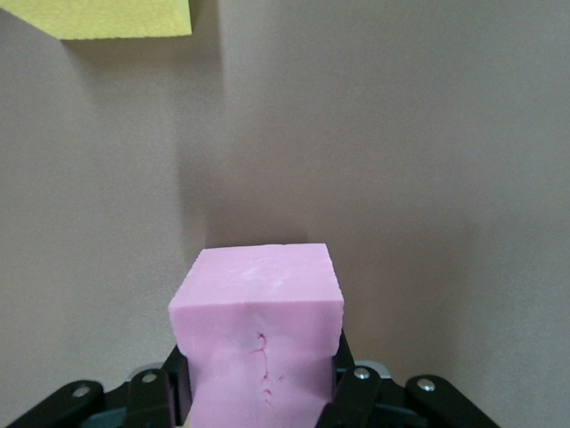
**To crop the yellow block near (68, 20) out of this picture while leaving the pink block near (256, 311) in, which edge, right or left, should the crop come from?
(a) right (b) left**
(b) left

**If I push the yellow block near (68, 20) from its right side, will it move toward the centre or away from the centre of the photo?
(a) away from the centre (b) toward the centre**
(a) away from the centre

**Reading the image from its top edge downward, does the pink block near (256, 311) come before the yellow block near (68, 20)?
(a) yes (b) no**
(b) no

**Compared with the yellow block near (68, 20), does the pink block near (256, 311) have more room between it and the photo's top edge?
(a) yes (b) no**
(a) yes

